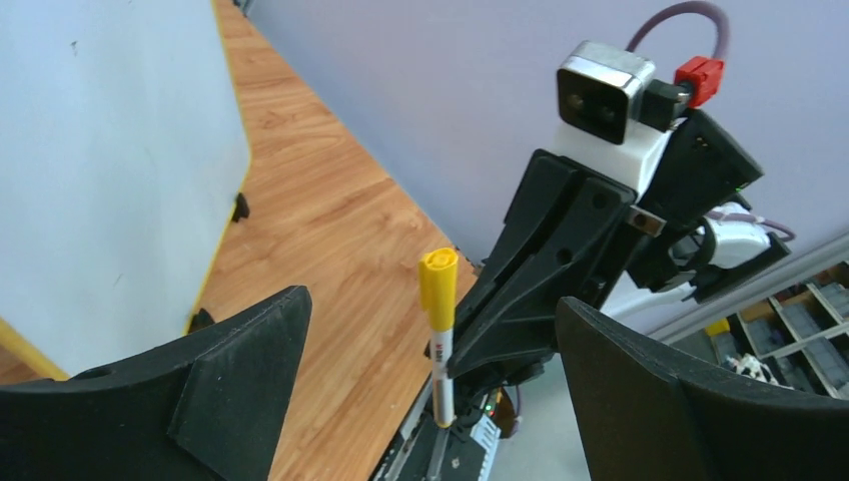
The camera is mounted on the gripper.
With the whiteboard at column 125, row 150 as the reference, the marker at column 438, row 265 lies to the right in the picture.
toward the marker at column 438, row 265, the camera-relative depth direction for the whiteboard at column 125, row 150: closer
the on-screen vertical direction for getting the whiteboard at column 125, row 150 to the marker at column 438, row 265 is down
